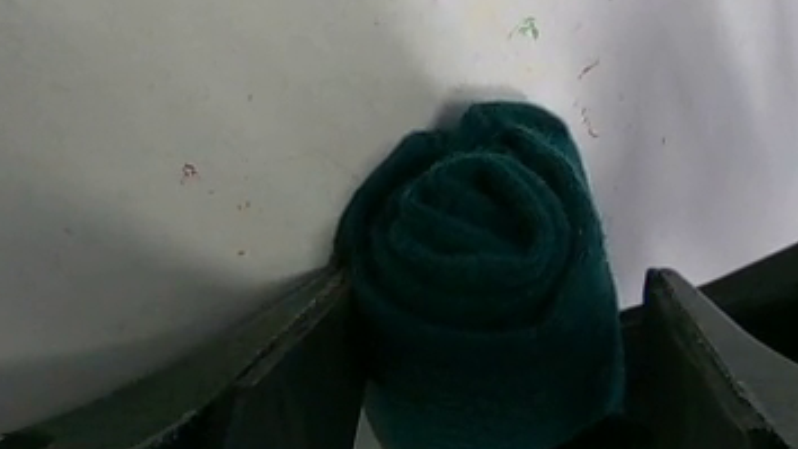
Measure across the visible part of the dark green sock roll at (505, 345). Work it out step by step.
Physical size ≈ 4.1 cm
Endpoints: (372, 372), (615, 324)
Apparent size = √((615 − 372)² + (372 − 324)²) = 248 px
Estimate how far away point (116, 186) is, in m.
0.10
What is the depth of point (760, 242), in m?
0.41
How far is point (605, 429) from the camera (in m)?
0.15
